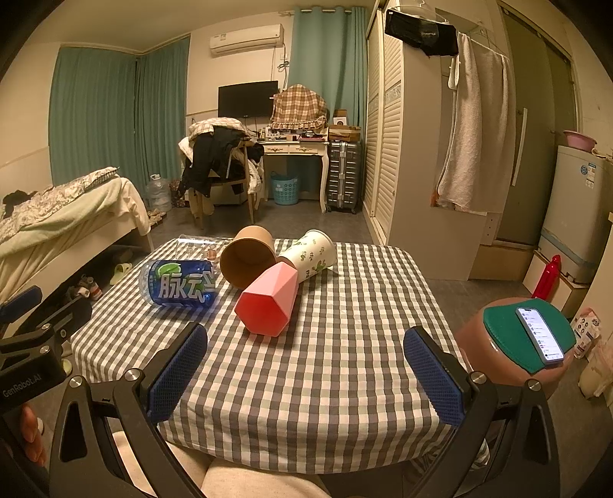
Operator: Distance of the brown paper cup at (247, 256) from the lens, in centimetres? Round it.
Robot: 38 centimetres
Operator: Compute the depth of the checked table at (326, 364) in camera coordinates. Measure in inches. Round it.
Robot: 9 inches
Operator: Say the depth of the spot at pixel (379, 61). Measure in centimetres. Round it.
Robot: 131 centimetres
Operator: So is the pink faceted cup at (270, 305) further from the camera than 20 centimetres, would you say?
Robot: yes
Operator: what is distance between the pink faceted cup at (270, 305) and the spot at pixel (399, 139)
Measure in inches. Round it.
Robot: 42 inches
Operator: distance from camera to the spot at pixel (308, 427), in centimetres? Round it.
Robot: 17 centimetres
